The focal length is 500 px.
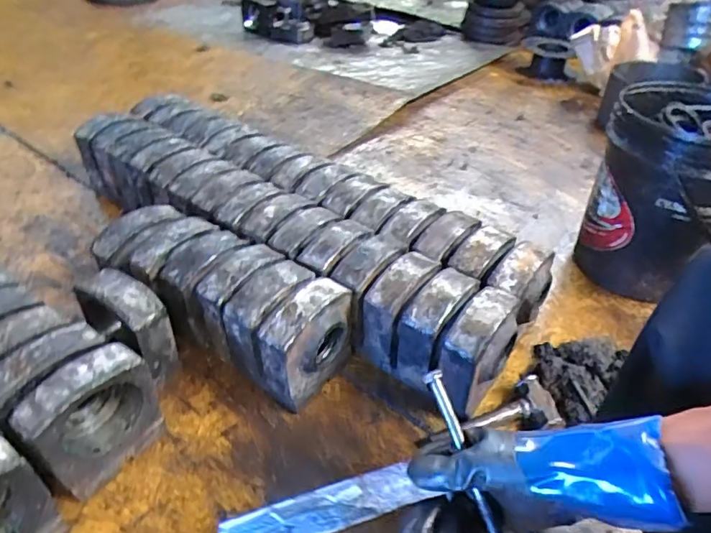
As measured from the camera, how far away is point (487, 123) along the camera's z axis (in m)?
1.897

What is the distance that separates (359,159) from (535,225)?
595 mm

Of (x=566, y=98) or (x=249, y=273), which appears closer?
(x=249, y=273)

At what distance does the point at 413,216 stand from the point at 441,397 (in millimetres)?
597

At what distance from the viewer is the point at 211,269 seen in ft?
2.863

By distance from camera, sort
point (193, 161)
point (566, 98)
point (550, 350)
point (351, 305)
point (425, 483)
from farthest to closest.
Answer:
point (566, 98) → point (193, 161) → point (550, 350) → point (351, 305) → point (425, 483)

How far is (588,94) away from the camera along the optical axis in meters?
2.242

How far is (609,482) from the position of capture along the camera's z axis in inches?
14.73

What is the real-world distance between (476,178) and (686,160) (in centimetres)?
67.1

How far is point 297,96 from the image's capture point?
7.054 ft

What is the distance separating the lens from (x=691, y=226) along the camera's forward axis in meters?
0.977

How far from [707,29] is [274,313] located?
2260 mm

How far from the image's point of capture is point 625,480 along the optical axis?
369mm

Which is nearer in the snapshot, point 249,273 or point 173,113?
point 249,273

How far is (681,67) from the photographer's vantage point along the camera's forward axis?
2140 millimetres

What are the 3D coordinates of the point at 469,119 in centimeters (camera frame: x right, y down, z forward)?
(44.2, -56.8, 194.3)

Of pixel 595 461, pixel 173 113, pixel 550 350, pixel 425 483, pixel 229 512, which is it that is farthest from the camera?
pixel 173 113

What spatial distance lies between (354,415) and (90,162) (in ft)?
3.221

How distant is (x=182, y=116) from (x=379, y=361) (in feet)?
2.968

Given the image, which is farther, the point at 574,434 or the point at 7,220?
the point at 7,220

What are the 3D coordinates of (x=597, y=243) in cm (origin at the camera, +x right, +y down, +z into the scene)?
(53.0, -5.0, 110.4)

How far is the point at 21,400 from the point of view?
664 mm

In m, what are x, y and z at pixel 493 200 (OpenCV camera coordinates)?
(0.395, -0.190, 1.438)
